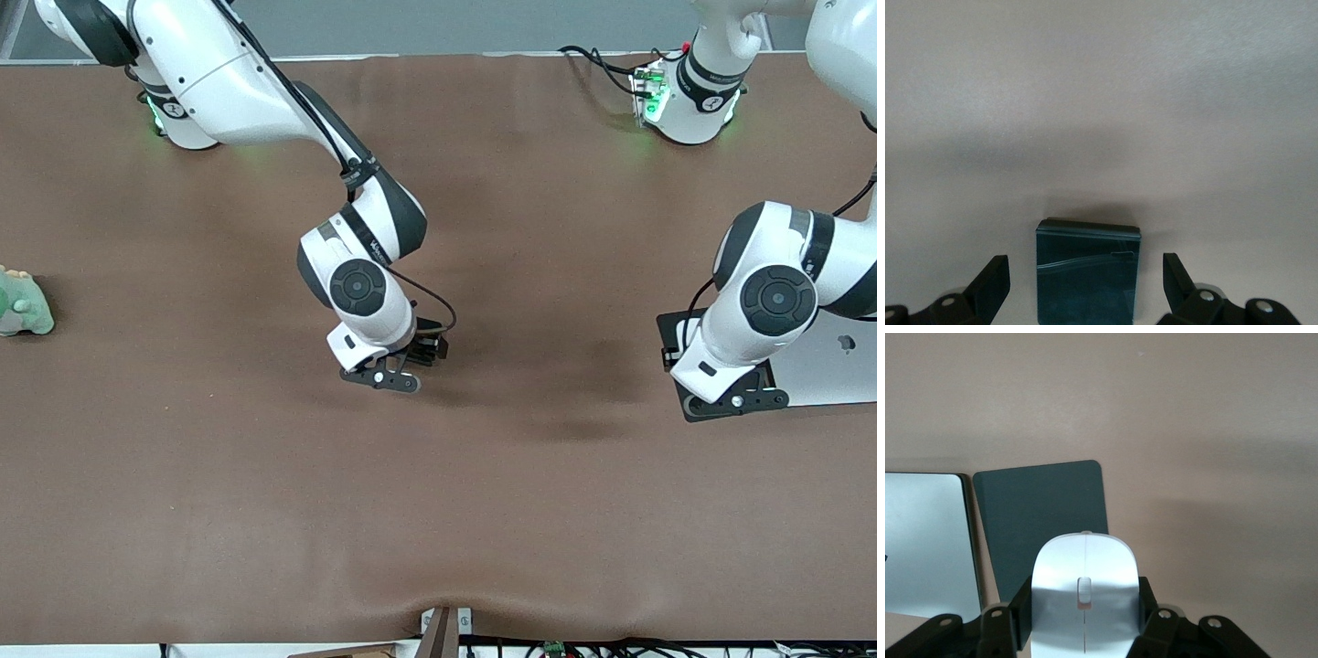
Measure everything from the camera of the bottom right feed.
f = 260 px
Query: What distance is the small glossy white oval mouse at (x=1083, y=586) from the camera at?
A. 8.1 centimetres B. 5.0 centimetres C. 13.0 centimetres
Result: C
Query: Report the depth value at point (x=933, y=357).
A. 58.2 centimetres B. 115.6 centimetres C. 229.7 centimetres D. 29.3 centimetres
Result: D
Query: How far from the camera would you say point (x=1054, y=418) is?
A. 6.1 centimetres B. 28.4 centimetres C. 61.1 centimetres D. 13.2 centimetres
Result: B
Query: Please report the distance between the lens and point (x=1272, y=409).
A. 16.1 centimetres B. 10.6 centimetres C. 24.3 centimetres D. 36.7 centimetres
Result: C
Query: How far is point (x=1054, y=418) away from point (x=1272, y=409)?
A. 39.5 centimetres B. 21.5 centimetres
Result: B
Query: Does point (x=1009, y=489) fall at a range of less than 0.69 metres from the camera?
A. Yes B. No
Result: A
